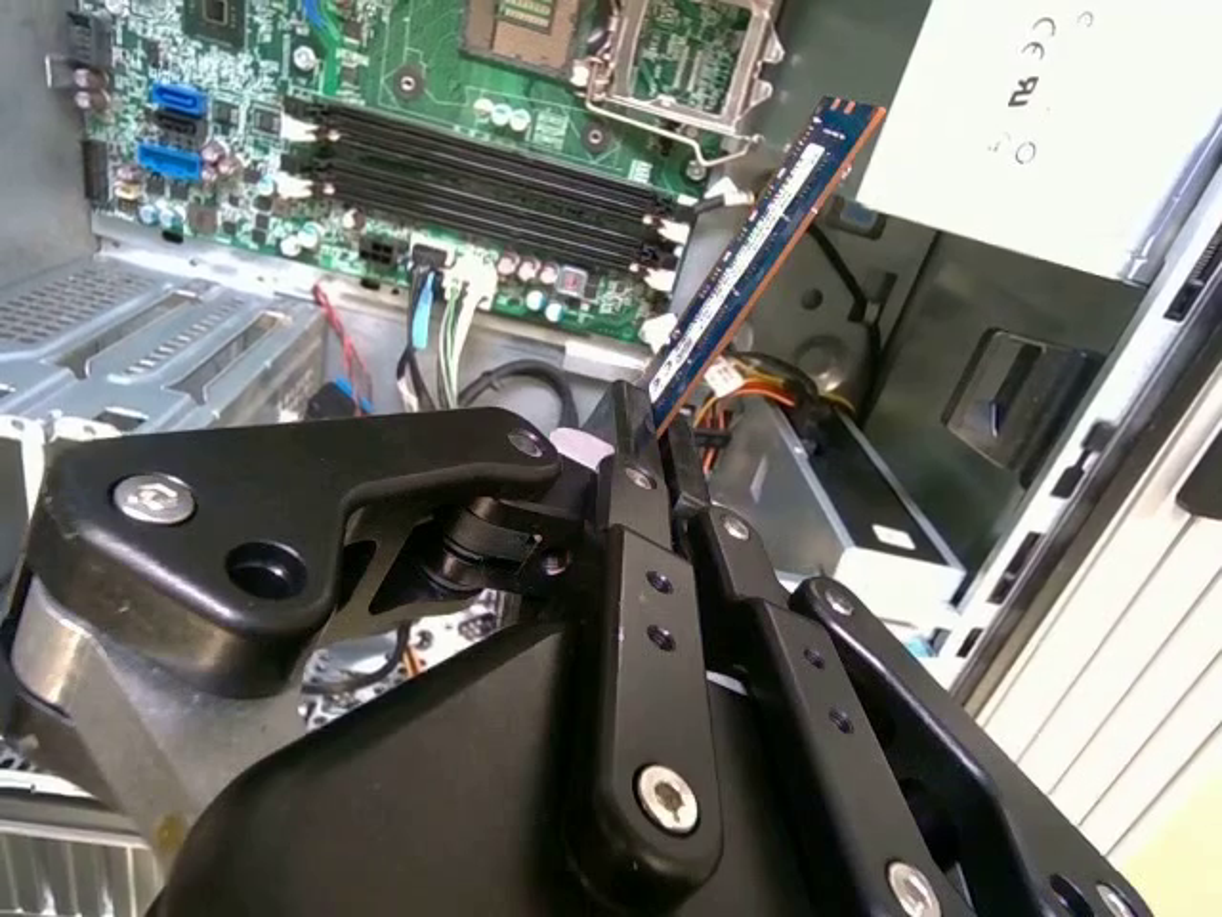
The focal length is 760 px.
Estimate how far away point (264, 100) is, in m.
0.293
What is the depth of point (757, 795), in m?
0.076
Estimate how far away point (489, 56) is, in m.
0.287
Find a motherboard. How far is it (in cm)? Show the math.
Location: (337, 134)
Endpoints: (86, 170), (707, 170)
Size in pixels = 707 − 86 = 621 px
Actual size ≈ 25.0 cm
Distance = focal length × actual size / size in pixels = 760 × 25.0 / 621 = 30.6 cm
